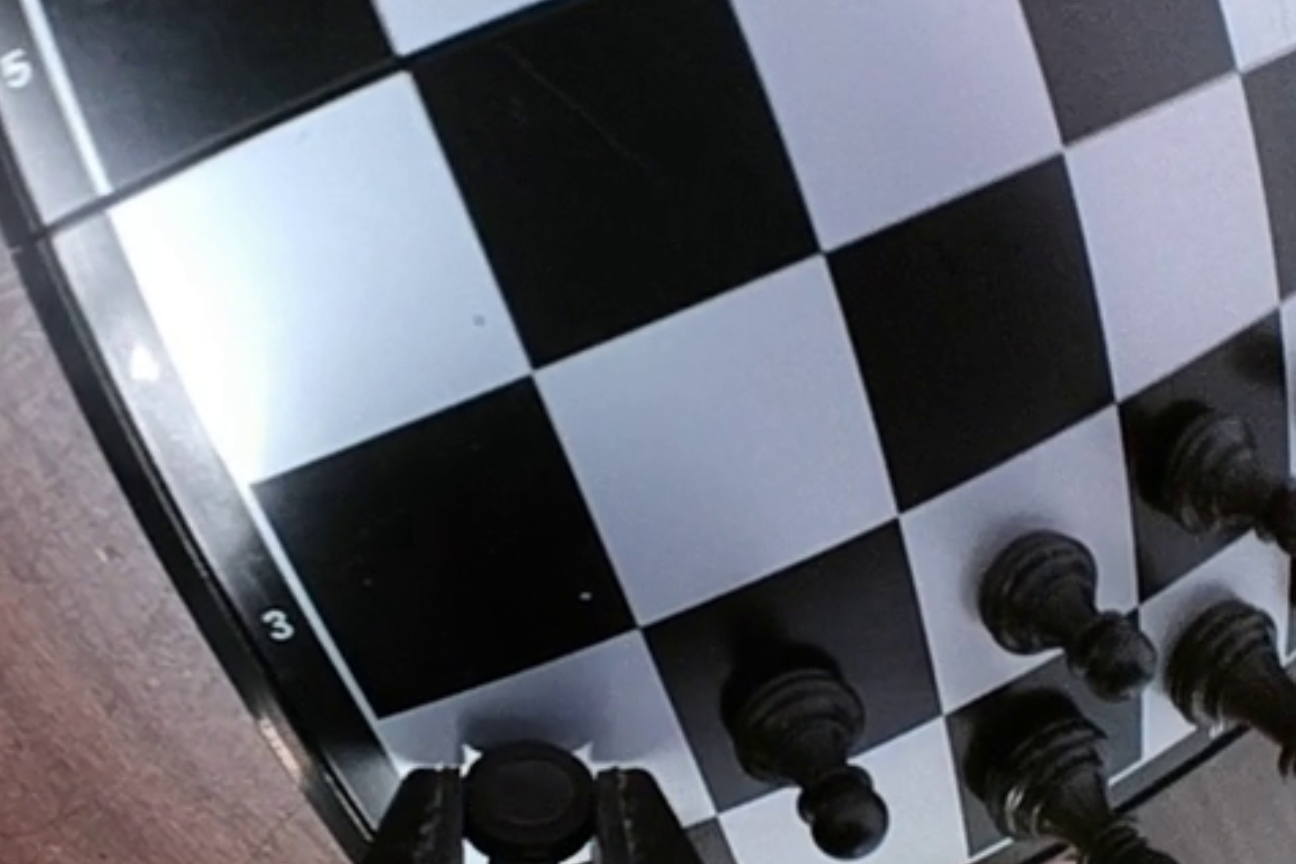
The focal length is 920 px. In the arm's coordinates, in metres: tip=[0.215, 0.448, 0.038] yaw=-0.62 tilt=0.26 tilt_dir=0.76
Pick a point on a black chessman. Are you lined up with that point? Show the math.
Black chessman: at (528, 786)
Where the gripper would land: (529, 816)
Gap right in the image ≈ 0.001 m
Gap up in the image ≈ 0.004 m
Image right, in the arm's axes = (cos(yaw), sin(yaw)) = (cos(-0.62), sin(-0.62)) = (0.814, -0.581)
Image up, in the arm's axes = (-sin(yaw), cos(yaw)) = (0.581, 0.814)
Move = gap right × image right + gap up × image up = 0.001 × (0.814, -0.581) + 0.004 × (0.581, 0.814) = (0.003, 0.003) m
Goal = tip + move = (0.215, 0.448) + (0.003, 0.003) = (0.218, 0.451) m
Distance to move = √(0.003² + 0.003²) = 0.004 m
Lined up (within 0.02 m)? 0.004 < 0.02, so yes
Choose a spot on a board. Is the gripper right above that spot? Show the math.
Board: at (664, 196)
Where the gripper would land: (529, 816)
Gap right in the image ≈ 0.015 m
Gap up in the image ≈ 0.066 m
Image right, in the arm's axes = (cos(yaw), sin(yaw)) = (cos(-0.62), sin(-0.62)) = (0.814, -0.581)
Image up, in the arm's axes = (-sin(yaw), cos(yaw)) = (0.581, 0.814)
Move = gap right × image right + gap up × image up = 0.015 × (0.814, -0.581) + 0.066 × (0.581, 0.814) = (0.051, 0.045) m
Goal = tip + move = (0.215, 0.448) + (0.051, 0.045) = (0.266, 0.493) m
Distance to move = √(0.051² + 0.045²) = 0.068 m
Lined up (within 0.02 m)? 0.068 ≥ 0.02, so no
